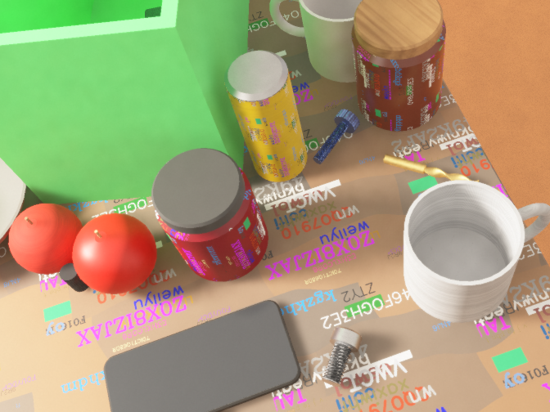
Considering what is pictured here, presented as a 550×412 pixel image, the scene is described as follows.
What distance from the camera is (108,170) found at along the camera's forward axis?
625mm

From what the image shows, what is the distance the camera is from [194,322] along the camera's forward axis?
1.947 feet

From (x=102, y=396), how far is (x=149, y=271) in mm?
111

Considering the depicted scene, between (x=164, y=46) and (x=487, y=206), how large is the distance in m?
0.28

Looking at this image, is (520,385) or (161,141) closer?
(520,385)

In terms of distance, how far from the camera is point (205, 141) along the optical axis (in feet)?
1.91

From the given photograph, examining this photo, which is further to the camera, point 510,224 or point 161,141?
point 161,141

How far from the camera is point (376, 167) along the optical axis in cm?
63.9

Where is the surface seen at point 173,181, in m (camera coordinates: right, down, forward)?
(-0.080, -0.019, 0.539)

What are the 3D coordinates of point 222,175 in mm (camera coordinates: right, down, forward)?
(-42, -24, 534)

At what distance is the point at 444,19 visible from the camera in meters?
1.91

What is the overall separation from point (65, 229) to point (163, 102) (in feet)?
0.51

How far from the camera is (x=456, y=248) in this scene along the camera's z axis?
0.58m

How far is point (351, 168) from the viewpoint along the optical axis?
0.64 m

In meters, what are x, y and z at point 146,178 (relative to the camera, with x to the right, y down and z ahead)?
(-0.120, -0.026, 0.637)

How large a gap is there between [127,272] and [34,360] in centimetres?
12.1

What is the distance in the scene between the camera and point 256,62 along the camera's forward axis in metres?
0.55

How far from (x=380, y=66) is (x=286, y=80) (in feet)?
0.29

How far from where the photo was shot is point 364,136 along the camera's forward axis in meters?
0.66

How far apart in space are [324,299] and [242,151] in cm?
17.7
